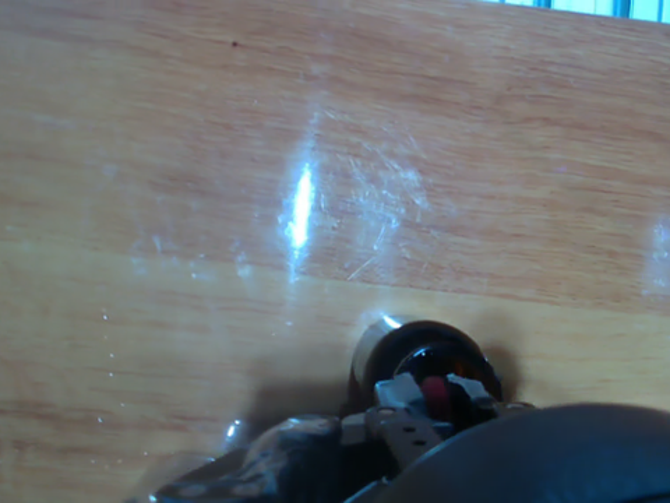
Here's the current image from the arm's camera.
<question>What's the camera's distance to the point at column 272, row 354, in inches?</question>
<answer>13.3 inches, roughly.</answer>
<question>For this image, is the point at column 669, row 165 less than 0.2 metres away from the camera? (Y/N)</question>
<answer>N.</answer>
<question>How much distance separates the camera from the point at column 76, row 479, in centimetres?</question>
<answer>Its depth is about 32.7 centimetres.</answer>
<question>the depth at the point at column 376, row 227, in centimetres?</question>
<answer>Estimated at 34.5 centimetres.</answer>
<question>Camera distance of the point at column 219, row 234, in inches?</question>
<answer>Approximately 13.4 inches.</answer>
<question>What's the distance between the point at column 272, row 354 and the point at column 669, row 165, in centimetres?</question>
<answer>Somewhere around 24.1 centimetres.</answer>
